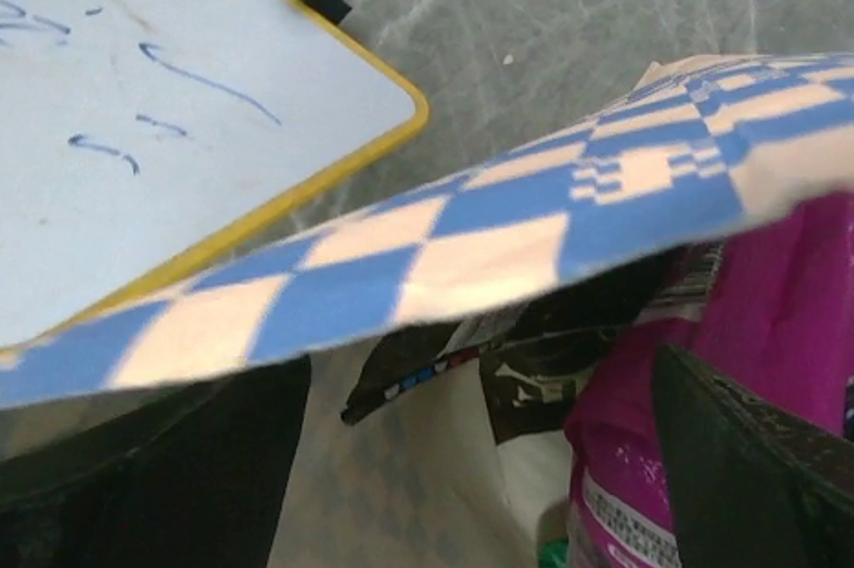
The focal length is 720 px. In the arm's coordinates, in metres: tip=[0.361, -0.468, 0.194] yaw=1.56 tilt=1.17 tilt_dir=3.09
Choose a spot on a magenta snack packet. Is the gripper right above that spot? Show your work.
Magenta snack packet: at (756, 362)
Spot straight below the gripper: (478, 432)
Error right in the image ≈ 0.064 m
Error up in the image ≈ 0.007 m
Image right, in the arm's axes = (cos(yaw), sin(yaw)) = (cos(1.56), sin(1.56)) = (0.011, 1.000)
Image up, in the arm's axes = (-sin(yaw), cos(yaw)) = (-1.000, 0.011)
Move = error right × image right + error up × image up = 0.064 × (0.011, 1.000) + 0.007 × (-1.000, 0.011) = (-0.006, 0.064) m
New position = tip + move = (0.361, -0.468) + (-0.006, 0.064) = (0.355, -0.404) m
Length of the move = √((-0.006)² + 0.064²) = 0.064 m
Lined up (within 0.02 m)? 0.064 ≥ 0.02, so no
